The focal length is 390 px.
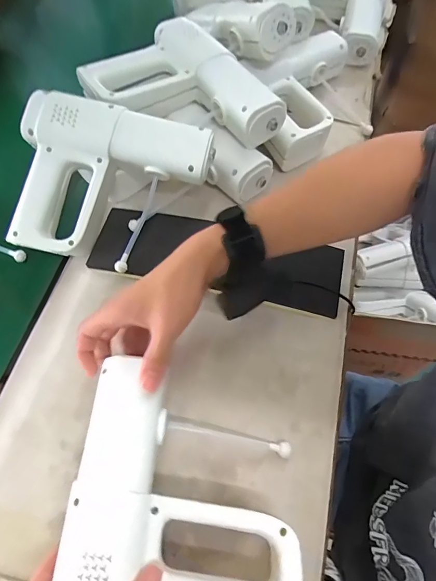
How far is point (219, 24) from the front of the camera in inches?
21.49

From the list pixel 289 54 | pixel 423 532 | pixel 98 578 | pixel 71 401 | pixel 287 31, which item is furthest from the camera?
pixel 289 54

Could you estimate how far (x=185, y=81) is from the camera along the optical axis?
47.8 centimetres

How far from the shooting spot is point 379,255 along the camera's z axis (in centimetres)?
82.9

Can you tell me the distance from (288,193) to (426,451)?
10.78 inches

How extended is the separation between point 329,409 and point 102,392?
0.221 m

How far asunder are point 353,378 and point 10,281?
586 millimetres

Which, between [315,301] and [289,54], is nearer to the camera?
[315,301]

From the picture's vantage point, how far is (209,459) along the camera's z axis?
37.1 cm

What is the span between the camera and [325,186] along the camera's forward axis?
364 mm

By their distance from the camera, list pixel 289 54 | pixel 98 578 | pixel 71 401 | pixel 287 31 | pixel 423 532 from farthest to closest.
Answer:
pixel 289 54 → pixel 287 31 → pixel 71 401 → pixel 423 532 → pixel 98 578

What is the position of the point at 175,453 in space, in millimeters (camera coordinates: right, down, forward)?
(-41, 157, 372)

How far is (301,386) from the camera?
0.398m

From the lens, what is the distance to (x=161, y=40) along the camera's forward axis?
50.6 cm

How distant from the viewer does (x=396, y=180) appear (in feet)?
1.147

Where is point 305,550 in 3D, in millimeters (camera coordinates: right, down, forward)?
(77, 228, 338)

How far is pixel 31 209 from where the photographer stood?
1.431 ft

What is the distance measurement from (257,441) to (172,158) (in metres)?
0.315

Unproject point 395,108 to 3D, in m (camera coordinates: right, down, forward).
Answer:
(0.574, -0.589, 1.244)

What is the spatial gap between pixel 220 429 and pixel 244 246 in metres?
0.183

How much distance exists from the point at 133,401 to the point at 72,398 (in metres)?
0.109

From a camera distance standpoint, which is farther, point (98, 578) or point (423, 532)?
point (423, 532)

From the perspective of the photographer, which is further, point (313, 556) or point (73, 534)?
point (313, 556)
